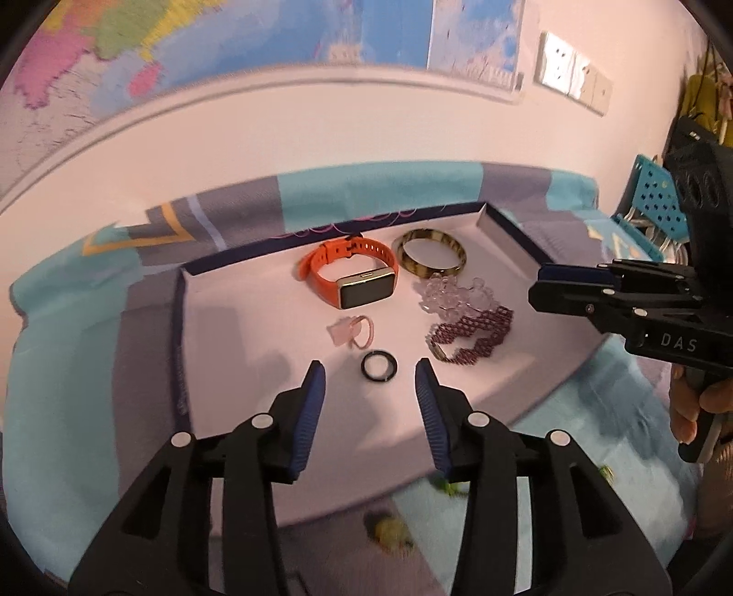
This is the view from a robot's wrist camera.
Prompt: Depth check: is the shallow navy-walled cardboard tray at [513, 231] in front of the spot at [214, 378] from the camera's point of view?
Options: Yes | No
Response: No

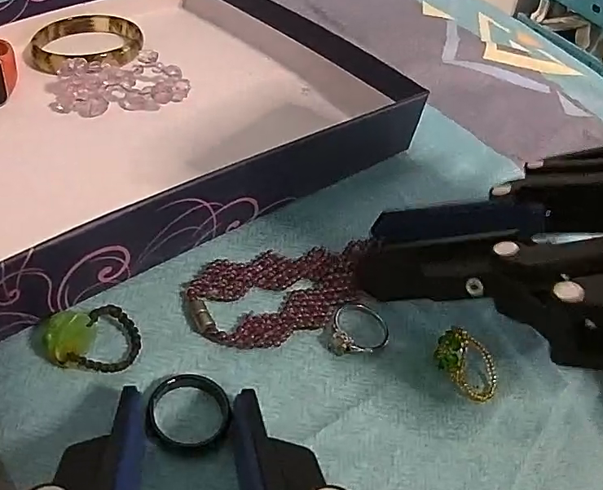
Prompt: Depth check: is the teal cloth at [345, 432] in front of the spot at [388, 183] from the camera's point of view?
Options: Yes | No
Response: Yes

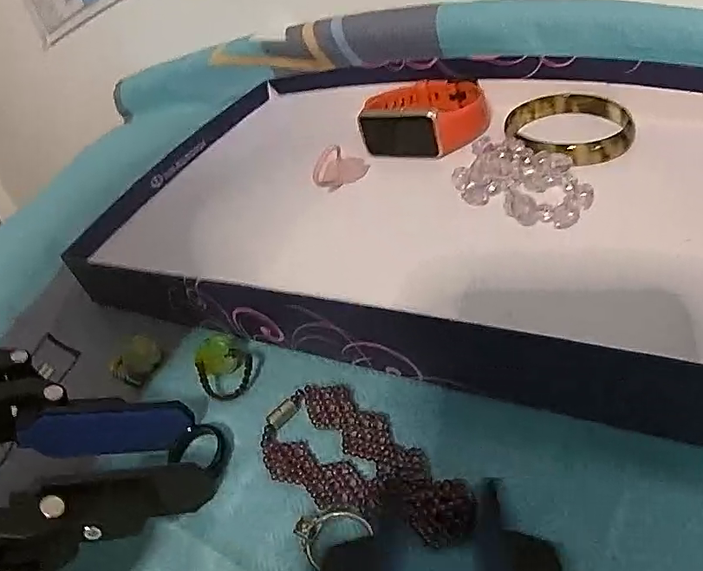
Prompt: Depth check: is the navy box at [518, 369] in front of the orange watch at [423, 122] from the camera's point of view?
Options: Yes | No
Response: Yes

